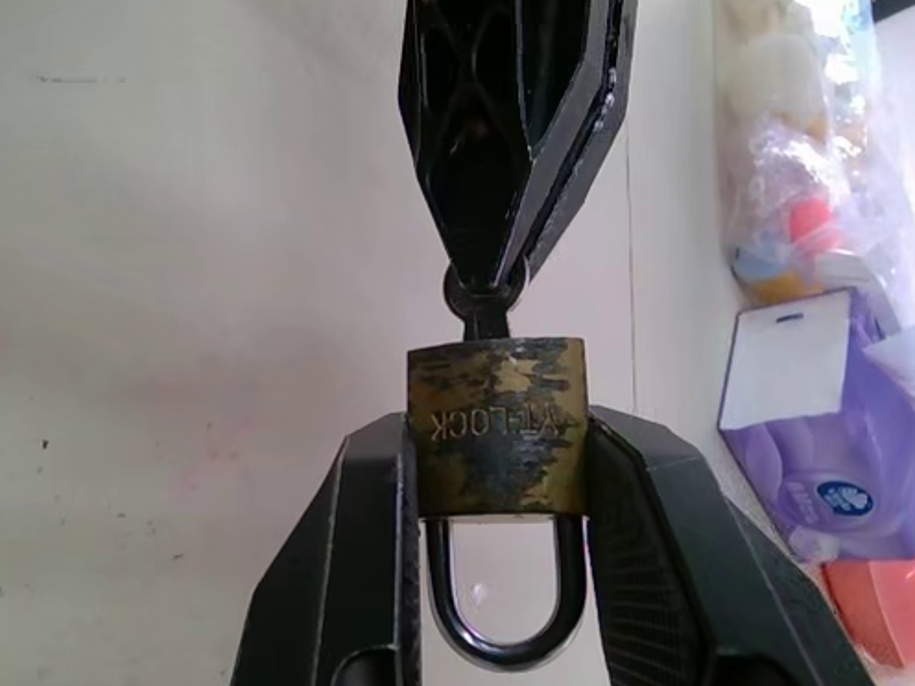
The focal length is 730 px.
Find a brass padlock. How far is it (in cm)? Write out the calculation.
Position in the image: (495, 426)
Opposite edges: (410, 429), (585, 427)
Span in the image = √((585 − 410)² + (429 − 427)²) = 175 px
True span ≈ 2.2 cm
Distance = focal length × true span / span in the image = 730 × 2.2 / 175 = 9.2 cm
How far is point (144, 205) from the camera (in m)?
0.153
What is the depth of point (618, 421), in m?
0.087
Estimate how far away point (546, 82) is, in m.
0.093
